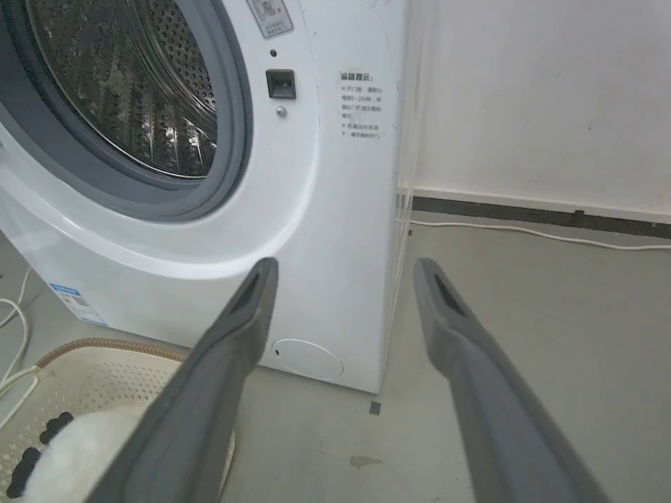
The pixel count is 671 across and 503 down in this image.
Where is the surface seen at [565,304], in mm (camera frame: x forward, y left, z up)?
(670, -453, -106)

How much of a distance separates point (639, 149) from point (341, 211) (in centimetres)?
72.6

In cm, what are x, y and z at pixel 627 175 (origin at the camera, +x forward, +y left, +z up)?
(70.4, -61.7, 16.2)

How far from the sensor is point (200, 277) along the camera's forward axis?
0.45 meters

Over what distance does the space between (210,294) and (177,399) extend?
0.43 meters

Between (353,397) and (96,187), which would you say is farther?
(353,397)

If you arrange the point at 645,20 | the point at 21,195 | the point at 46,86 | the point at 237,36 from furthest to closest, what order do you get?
the point at 645,20 → the point at 21,195 → the point at 46,86 → the point at 237,36

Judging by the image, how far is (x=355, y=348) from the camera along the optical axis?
18.12 inches

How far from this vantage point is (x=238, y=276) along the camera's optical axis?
0.42m

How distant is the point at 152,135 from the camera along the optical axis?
0.50 metres

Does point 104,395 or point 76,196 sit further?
point 104,395

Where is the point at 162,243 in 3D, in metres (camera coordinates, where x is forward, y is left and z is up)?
(0.452, 0.230, 0.011)

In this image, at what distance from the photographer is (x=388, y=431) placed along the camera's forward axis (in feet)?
1.73

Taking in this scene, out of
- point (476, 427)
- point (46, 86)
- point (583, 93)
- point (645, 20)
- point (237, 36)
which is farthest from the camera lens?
point (583, 93)

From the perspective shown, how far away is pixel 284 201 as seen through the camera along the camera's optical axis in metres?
0.34

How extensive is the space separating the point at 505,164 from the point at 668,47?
327mm

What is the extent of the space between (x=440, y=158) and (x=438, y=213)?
0.15 metres

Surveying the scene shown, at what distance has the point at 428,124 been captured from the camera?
30.03 inches

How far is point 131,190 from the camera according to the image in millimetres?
441

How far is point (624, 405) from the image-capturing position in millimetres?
527

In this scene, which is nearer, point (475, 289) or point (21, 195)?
point (21, 195)

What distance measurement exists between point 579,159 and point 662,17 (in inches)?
10.57

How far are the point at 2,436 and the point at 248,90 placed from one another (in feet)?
1.76
